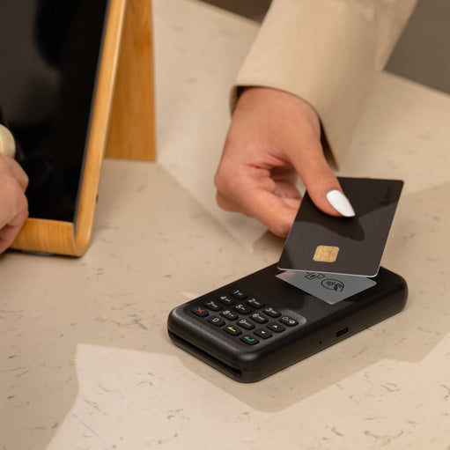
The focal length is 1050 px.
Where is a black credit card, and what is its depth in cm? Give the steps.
Position in the image: (343, 232)
Edge pixels: (283, 269), (402, 186)
Size in pixels = sqrt((402 - 283)^2 + (269 - 186)^2) = 145 px
True size ≈ 8.6 cm
Distance from the camera = focal length * true size / size in pixels = 1050 * 8.6 / 145 = 62.3 cm
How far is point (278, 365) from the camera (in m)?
0.56
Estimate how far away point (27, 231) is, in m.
0.66
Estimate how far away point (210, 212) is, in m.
0.73
